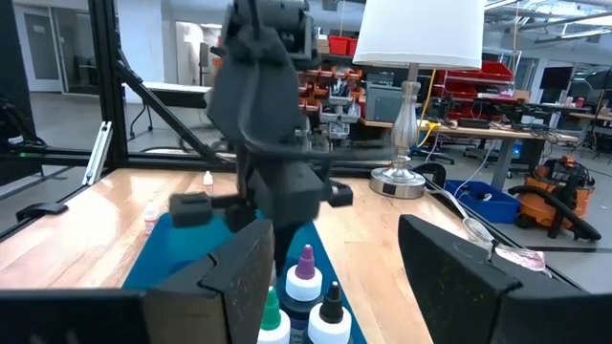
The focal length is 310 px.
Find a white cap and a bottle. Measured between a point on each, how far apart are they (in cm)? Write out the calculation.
White cap: at (302, 290), depth ≈ 22.8 cm
Bottle: at (274, 326), depth ≈ 18.7 cm
Difference across the image ≈ 1.8 cm
Depth difference = 22.8 - 18.7 = 4.1 cm
Total distance = √(difference across the image² + depth difference²) = √(1.8² + 4.1²) = 4.5 cm
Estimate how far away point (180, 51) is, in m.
4.46
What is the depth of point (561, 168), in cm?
239.7
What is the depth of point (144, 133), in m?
4.35
